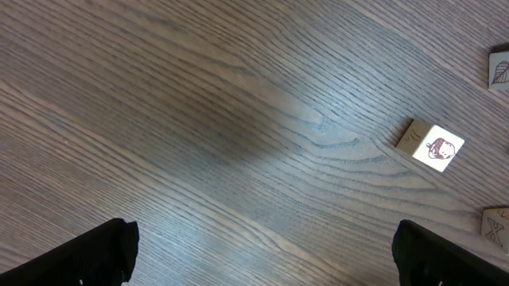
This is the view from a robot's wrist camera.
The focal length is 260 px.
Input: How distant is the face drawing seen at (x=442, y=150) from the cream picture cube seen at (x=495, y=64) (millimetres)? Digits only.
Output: 86
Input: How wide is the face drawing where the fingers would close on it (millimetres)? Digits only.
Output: 20
